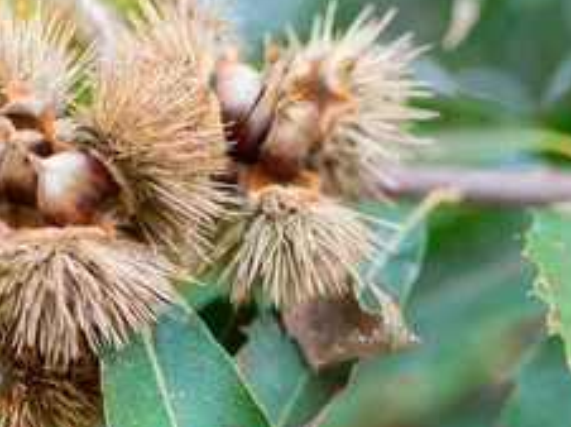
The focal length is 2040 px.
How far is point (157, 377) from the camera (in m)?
0.39
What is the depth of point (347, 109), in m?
0.42
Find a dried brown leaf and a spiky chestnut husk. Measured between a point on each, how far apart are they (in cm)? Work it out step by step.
Dried brown leaf: at (347, 329), depth ≈ 40.7 cm
Spiky chestnut husk: at (16, 276), depth ≈ 37.9 cm
Difference across the image ≈ 6.4 cm
Depth difference = 40.7 − 37.9 = 2.8 cm
Total distance = √(difference across the image² + depth difference²) = √(6.4² + 2.8²) = 7.0 cm
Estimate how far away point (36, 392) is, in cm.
38.9
